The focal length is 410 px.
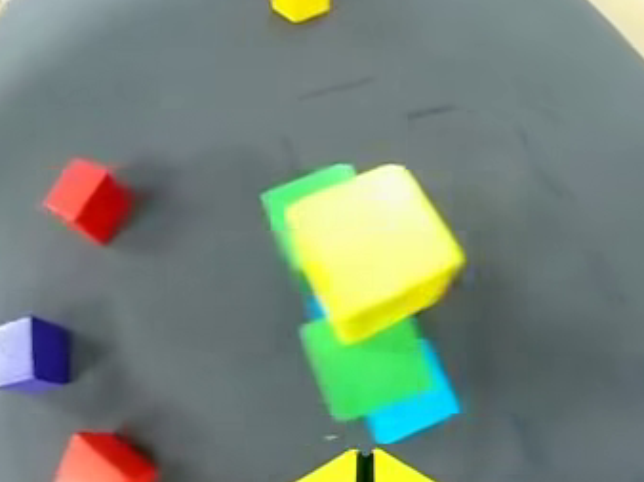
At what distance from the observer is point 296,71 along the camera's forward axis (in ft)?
0.784

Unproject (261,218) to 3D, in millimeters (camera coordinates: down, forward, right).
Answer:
(-11, 194, -29)

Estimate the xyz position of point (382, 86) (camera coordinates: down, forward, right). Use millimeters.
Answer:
(-95, 230, 33)

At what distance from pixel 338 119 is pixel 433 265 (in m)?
0.154

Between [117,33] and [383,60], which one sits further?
[117,33]

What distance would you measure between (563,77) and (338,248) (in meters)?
0.259

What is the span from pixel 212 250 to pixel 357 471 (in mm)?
130

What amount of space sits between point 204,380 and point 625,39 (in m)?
0.445

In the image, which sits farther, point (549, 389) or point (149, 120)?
point (149, 120)

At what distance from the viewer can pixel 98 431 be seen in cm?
15.4

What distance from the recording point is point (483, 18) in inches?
10.53

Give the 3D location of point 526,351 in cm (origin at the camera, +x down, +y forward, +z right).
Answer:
(4.8, 16.1, 9.3)

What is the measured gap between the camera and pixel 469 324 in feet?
0.551

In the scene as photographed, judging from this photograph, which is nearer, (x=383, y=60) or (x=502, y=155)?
(x=502, y=155)

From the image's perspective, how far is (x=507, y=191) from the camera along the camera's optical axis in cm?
19.7

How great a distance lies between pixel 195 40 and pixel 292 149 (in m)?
0.138

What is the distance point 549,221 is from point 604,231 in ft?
0.125

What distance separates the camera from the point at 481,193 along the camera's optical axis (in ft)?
0.645

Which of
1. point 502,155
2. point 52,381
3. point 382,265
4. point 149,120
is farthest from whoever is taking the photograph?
point 149,120

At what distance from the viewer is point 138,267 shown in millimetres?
187

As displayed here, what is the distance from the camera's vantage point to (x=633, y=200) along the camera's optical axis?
0.195 m

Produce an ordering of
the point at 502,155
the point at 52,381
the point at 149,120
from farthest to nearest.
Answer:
1. the point at 149,120
2. the point at 502,155
3. the point at 52,381

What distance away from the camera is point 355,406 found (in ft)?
0.334
